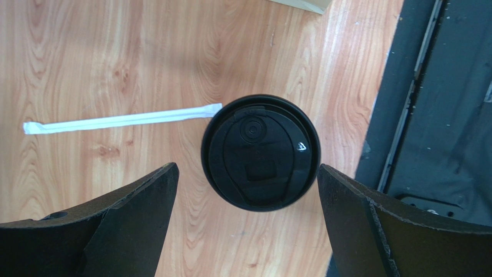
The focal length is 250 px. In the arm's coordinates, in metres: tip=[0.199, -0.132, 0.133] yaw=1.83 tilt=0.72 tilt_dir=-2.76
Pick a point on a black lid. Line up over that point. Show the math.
Black lid: pixel (262, 153)
Where the gripper would land: (252, 162)
Error right in the picture ~ 0.007 m
Error up in the picture ~ 0.006 m
Picture right, in the arm's axes = (cos(yaw), sin(yaw)) = (cos(1.83), sin(1.83)) = (-0.256, 0.967)
Picture up, in the arm's axes = (-sin(yaw), cos(yaw)) = (-0.967, -0.256)
Move = error right * picture right + error up * picture up = 0.007 * (-0.256, 0.967) + 0.006 * (-0.967, -0.256) = (-0.008, 0.005) m
Goal = tip + move = (0.199, -0.132) + (-0.008, 0.005) = (0.191, -0.127) m
Distance to move = sqrt((-0.008)**2 + 0.005**2) = 0.009 m
Lined up before moving (within 0.02 m)? 0.009 < 0.02, so yes
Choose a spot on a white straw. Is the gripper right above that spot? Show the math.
White straw: pixel (35, 128)
Where the gripper would land: (252, 162)
Error right in the picture ~ -0.269 m
Error up in the picture ~ 0.009 m
Picture right, in the arm's axes = (cos(yaw), sin(yaw)) = (cos(1.83), sin(1.83)) = (-0.256, 0.967)
Picture up, in the arm's axes = (-sin(yaw), cos(yaw)) = (-0.967, -0.256)
Move = error right * picture right + error up * picture up = -0.269 * (-0.256, 0.967) + 0.009 * (-0.967, -0.256) = (0.060, -0.262) m
Goal = tip + move = (0.199, -0.132) + (0.060, -0.262) = (0.259, -0.394) m
Distance to move = sqrt(0.060**2 + (-0.262)**2) = 0.269 m
Lined up (within 0.02 m)? 0.269 >= 0.02, so no
